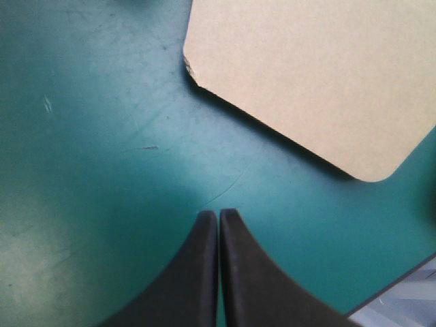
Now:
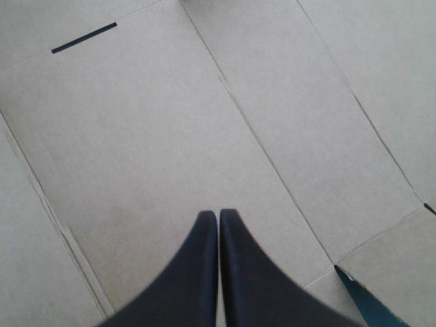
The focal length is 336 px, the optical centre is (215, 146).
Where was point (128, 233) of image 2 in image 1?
out of view
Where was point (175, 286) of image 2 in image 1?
on the gripper
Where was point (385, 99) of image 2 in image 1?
out of view
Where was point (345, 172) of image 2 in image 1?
out of view
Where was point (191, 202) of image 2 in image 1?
out of view
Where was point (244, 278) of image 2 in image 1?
on the gripper
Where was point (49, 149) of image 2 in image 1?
out of view
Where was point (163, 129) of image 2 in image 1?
out of view
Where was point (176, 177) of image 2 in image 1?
out of view
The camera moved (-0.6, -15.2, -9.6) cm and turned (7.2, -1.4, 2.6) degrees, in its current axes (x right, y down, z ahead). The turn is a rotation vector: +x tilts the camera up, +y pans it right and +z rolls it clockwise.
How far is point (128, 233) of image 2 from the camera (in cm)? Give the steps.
Same point in image 1: out of view, so can't triangulate
Depth by eye ≈ 27.9 cm
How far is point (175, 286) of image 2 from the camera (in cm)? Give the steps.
Same point in image 1: it moves with the camera, so can't triangulate
Depth by eye ≈ 7.2 cm
